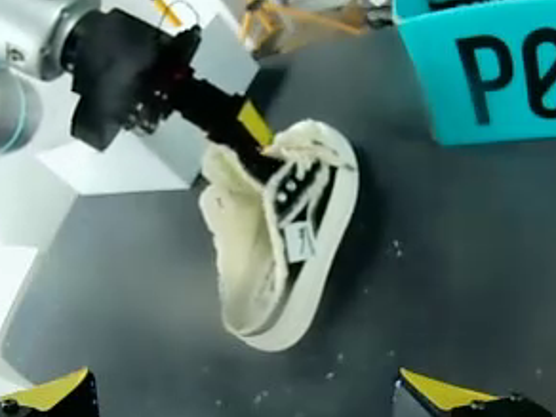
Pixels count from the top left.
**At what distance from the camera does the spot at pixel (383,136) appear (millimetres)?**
459

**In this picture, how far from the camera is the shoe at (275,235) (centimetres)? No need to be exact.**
34

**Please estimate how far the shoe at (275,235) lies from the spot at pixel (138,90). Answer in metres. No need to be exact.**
0.16

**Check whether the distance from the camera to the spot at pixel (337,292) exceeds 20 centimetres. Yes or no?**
yes

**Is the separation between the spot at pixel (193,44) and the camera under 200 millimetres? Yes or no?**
no

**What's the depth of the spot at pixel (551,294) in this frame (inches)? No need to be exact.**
10

